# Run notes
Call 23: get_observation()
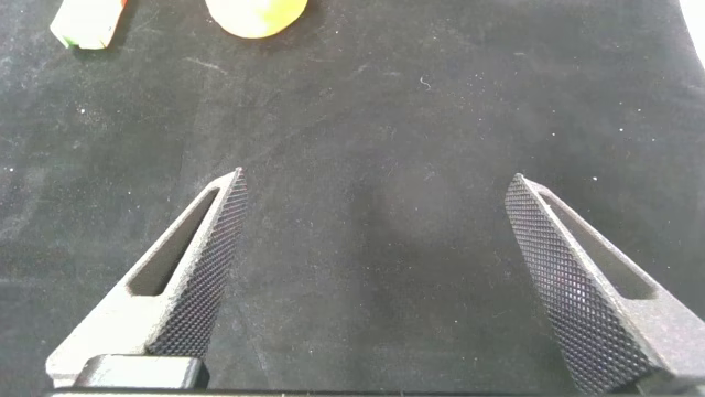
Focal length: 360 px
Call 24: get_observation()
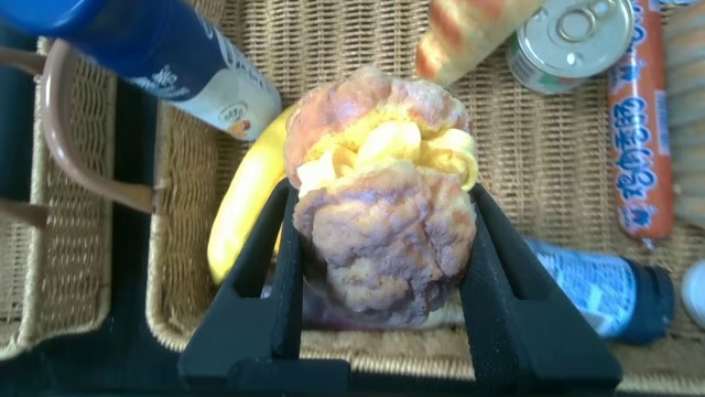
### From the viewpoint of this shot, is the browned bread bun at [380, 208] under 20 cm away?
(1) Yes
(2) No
(1) Yes

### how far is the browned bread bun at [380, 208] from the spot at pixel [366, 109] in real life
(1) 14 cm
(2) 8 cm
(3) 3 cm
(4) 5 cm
(3) 3 cm

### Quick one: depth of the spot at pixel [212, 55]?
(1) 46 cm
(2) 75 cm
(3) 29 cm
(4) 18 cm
(4) 18 cm

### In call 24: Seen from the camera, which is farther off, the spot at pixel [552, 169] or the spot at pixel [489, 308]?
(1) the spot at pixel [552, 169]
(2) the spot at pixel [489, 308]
(1) the spot at pixel [552, 169]

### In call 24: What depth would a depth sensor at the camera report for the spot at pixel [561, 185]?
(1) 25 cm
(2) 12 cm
(1) 25 cm

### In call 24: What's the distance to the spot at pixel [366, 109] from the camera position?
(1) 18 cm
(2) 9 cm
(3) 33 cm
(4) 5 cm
(2) 9 cm

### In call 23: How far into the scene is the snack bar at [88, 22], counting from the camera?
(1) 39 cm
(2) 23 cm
(2) 23 cm

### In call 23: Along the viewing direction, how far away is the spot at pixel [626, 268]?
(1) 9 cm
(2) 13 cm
(1) 9 cm

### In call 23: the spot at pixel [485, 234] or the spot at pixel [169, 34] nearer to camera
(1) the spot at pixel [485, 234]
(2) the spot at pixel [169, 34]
(1) the spot at pixel [485, 234]

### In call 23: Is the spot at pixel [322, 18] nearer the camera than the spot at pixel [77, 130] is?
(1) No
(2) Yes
(1) No

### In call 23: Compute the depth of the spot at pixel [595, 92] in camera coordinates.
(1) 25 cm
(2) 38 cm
(1) 25 cm

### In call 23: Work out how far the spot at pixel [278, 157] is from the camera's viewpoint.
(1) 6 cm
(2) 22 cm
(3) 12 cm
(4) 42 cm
(2) 22 cm

